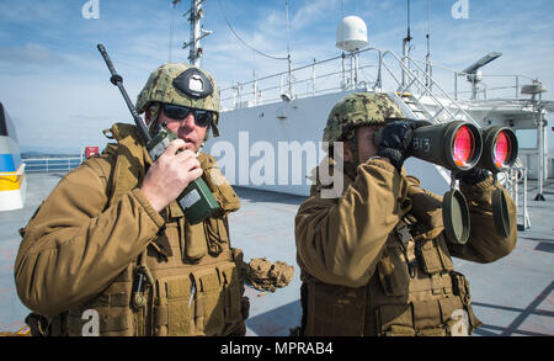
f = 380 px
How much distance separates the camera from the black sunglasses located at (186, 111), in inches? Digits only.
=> 48.1
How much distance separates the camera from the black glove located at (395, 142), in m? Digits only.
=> 0.980
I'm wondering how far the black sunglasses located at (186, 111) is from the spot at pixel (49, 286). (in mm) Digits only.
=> 643
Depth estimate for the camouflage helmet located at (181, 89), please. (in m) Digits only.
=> 1.220
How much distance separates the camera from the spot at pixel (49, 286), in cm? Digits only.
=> 80.7
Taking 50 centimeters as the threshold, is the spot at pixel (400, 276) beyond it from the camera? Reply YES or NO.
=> YES
